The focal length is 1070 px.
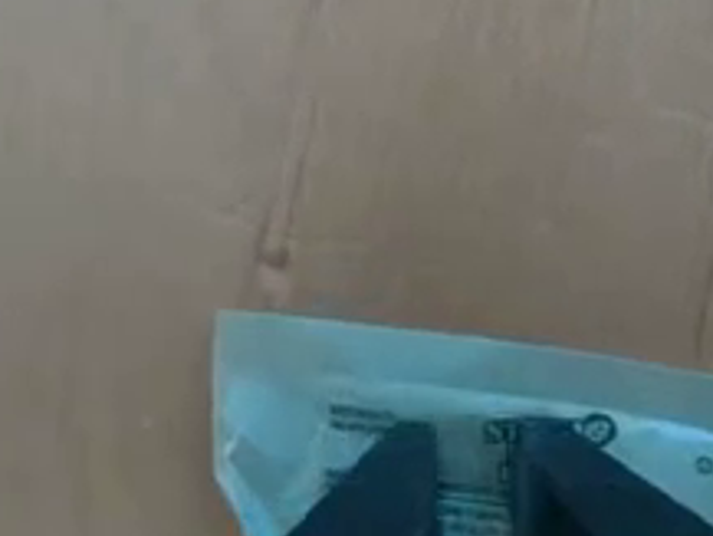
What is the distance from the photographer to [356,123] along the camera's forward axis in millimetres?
102

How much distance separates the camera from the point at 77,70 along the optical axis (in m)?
0.102

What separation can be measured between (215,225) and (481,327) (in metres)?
0.027

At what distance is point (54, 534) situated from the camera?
0.106 m

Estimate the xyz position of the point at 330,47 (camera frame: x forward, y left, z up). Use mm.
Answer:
(101, 3, 21)

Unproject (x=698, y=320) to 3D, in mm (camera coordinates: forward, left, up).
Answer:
(102, -32, -5)

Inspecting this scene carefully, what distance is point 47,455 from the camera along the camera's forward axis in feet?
0.346

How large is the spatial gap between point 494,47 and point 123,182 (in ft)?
0.124

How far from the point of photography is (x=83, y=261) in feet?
0.340

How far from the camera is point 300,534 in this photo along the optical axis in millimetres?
77

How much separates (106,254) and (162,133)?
1.3 centimetres

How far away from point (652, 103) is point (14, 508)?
0.074 metres

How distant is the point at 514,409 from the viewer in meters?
0.097

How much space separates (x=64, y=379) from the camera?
0.105 meters

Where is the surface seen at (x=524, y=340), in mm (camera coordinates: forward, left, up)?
(102, -16, -7)

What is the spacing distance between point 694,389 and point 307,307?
0.121 feet

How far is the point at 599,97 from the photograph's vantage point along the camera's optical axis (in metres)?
0.100

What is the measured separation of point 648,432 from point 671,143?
2.7cm
